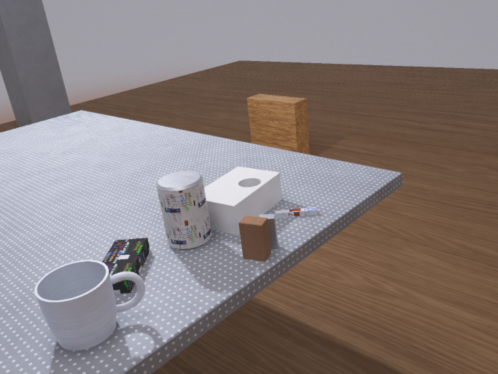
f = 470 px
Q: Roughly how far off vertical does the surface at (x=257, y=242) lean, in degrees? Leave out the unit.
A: 0
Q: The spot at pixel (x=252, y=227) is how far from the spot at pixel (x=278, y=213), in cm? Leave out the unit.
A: 14.5
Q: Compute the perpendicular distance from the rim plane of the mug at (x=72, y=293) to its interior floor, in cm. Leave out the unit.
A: 7.0
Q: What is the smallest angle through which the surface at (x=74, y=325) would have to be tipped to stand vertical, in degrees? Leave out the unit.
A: 4
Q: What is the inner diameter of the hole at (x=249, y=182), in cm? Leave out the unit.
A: 4.2
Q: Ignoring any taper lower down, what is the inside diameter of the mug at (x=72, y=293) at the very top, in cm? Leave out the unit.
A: 8.0
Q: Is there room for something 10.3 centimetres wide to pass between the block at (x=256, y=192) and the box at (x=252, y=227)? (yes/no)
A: No.
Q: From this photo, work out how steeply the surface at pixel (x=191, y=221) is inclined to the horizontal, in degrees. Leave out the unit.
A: 90
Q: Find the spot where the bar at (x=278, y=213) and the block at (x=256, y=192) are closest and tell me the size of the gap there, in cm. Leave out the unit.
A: 2.2
